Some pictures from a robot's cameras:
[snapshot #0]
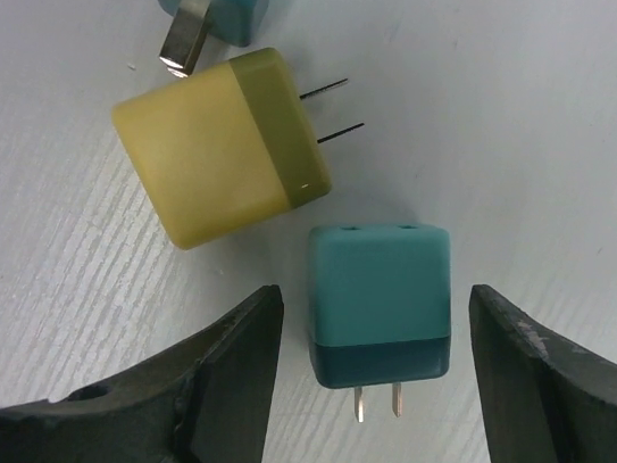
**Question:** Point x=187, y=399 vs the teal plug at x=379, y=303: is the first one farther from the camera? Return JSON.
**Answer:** {"answer": false}

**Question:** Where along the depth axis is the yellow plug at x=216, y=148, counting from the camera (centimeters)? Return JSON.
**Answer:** {"answer_cm": 12.6}

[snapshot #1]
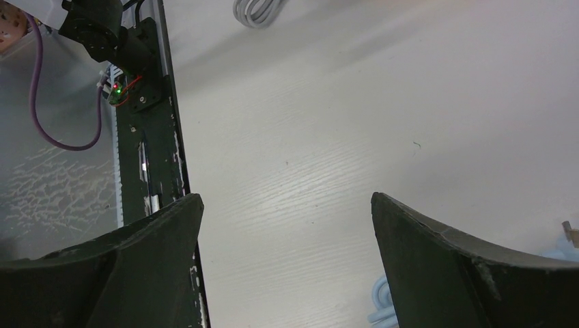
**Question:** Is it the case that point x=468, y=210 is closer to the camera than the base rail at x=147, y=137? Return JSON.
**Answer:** {"answer": true}

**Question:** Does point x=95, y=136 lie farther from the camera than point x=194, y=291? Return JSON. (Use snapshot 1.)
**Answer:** {"answer": true}

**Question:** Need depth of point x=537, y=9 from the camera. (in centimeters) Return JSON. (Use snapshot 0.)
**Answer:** {"answer_cm": 15.7}

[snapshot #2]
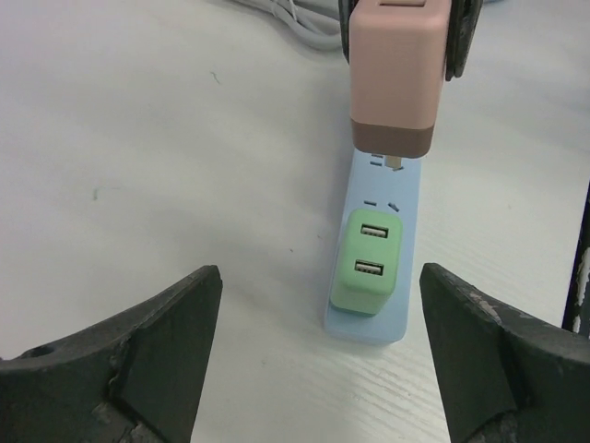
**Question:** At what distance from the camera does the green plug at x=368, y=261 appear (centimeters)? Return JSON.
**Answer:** {"answer_cm": 17.3}

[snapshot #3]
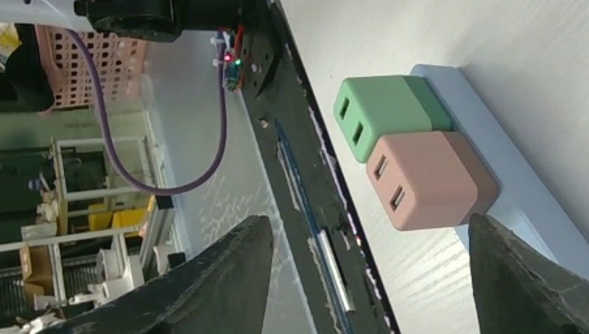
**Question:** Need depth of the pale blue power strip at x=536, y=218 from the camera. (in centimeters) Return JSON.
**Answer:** {"answer_cm": 23.1}

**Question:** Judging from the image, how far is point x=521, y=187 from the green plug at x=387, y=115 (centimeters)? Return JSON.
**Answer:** {"answer_cm": 6.9}

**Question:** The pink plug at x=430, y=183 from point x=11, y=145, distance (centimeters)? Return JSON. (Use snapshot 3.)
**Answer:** {"answer_cm": 519.0}

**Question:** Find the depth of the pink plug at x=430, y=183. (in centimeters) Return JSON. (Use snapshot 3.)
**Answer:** {"answer_cm": 23.1}

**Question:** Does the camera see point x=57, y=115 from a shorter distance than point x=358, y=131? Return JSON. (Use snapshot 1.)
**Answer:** {"answer": false}

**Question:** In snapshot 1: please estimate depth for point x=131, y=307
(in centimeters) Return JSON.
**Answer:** {"answer_cm": 8.3}

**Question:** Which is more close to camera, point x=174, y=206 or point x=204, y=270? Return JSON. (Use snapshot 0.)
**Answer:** {"answer": "point x=174, y=206"}

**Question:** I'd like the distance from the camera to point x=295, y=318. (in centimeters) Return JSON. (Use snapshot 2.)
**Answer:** {"answer_cm": 23.4}

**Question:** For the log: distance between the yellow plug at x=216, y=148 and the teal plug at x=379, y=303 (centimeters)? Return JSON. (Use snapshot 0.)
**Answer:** {"answer_cm": 6.0}

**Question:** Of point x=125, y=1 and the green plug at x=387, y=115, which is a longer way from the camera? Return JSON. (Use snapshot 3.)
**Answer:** {"answer": "point x=125, y=1"}

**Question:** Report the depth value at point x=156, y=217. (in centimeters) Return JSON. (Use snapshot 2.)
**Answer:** {"answer_cm": 26.8}

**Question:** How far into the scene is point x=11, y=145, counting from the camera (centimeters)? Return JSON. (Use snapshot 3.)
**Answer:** {"answer_cm": 487.6}

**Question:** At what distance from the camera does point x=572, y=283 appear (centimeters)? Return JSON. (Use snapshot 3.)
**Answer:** {"answer_cm": 9.0}

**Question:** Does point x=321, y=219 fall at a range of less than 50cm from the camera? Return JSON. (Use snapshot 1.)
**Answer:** {"answer": true}

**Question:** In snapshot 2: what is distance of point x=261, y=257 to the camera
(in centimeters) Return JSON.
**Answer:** {"answer_cm": 25.5}

